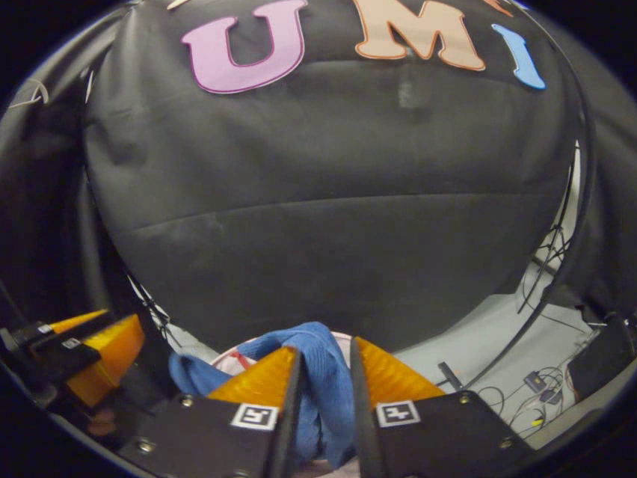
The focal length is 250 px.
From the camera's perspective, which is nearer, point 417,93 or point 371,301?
point 417,93

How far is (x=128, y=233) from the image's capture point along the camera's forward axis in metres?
0.462

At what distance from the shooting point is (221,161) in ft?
1.434

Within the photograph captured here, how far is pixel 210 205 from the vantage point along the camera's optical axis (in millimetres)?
474

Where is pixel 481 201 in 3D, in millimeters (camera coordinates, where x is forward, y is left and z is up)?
(481, -400, 107)

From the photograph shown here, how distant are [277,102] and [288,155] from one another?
5.10 inches

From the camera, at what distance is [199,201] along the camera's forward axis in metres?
0.472

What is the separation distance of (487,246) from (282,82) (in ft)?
2.222

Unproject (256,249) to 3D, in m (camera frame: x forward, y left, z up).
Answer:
(0.511, 0.137, -0.026)

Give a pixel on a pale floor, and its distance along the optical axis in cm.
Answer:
(488, 344), 75.6 cm

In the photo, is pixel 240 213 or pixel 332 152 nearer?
pixel 332 152

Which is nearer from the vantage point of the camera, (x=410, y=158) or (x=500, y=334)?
(x=410, y=158)

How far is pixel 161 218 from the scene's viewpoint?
484mm

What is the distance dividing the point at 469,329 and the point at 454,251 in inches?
22.91

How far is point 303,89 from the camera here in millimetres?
376

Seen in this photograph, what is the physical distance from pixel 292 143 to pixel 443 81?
0.376 m

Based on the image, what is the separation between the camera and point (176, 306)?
0.582 m

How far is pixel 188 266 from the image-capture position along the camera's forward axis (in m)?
0.528
